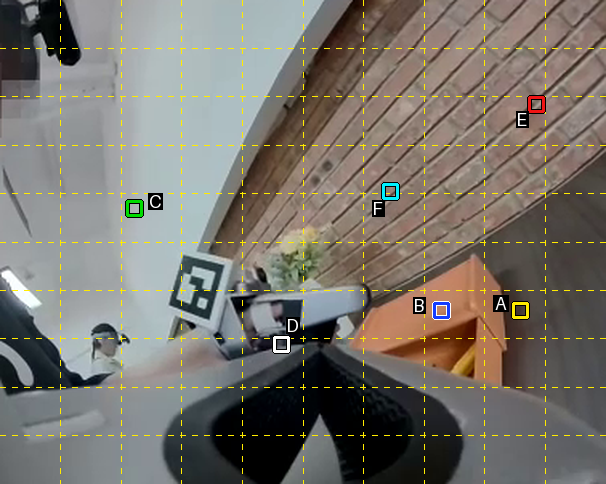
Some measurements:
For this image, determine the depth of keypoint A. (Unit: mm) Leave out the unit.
262
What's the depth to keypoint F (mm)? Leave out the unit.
640
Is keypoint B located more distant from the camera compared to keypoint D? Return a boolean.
true
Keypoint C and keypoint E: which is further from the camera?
keypoint C
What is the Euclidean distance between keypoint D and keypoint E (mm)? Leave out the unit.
658
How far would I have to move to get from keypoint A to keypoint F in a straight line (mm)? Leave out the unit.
453
